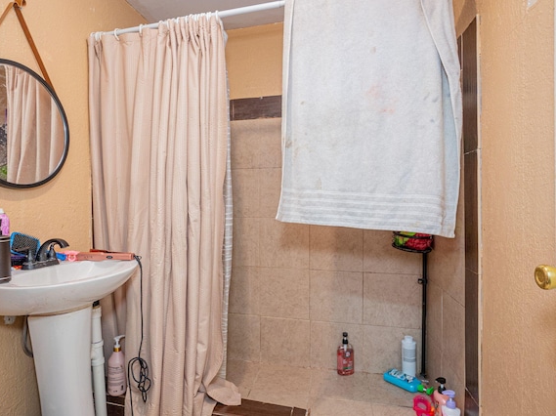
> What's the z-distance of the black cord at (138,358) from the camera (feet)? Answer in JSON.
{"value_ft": 4.8}
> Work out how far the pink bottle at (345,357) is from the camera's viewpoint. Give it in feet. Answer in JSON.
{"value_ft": 5.8}
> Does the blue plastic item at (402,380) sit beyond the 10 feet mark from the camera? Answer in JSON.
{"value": false}
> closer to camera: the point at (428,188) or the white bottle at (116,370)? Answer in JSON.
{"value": "point at (428,188)"}
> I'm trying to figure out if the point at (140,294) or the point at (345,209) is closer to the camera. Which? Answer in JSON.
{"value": "point at (345,209)"}
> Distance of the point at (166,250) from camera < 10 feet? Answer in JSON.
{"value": true}
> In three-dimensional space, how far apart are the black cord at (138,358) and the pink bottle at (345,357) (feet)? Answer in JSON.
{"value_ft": 3.1}
